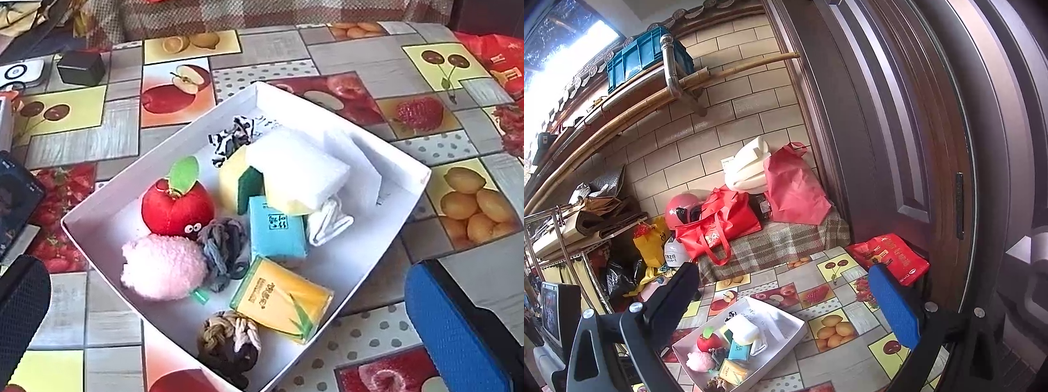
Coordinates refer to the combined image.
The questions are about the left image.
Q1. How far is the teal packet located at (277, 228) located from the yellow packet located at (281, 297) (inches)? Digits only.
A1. 3.0

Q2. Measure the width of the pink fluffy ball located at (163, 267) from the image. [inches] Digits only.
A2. 2.9

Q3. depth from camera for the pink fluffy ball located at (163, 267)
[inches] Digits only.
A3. 13.9

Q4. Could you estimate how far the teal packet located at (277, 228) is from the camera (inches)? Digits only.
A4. 15.4

